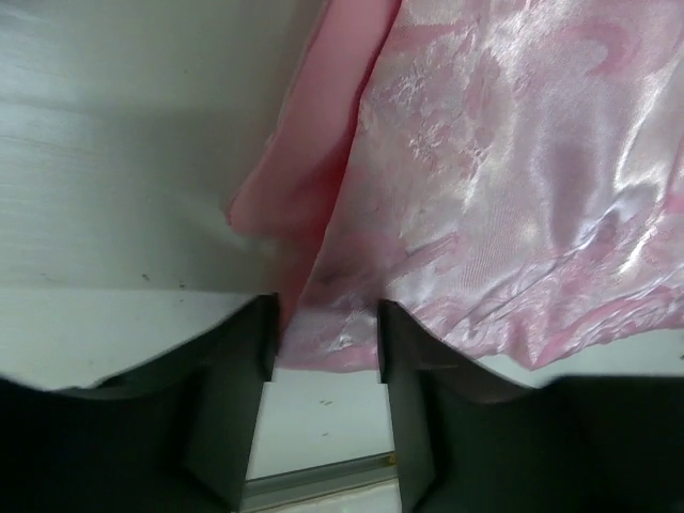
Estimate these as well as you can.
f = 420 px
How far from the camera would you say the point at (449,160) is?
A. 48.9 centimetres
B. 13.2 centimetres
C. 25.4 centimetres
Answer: B. 13.2 centimetres
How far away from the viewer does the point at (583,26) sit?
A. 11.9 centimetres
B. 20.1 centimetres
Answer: A. 11.9 centimetres
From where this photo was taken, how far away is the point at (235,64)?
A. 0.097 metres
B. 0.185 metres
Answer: A. 0.097 metres
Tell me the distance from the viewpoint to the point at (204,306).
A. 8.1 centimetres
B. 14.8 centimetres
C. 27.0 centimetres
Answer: B. 14.8 centimetres
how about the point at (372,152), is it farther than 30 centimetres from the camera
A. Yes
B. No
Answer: B. No
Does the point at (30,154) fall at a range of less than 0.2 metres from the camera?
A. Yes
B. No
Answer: A. Yes
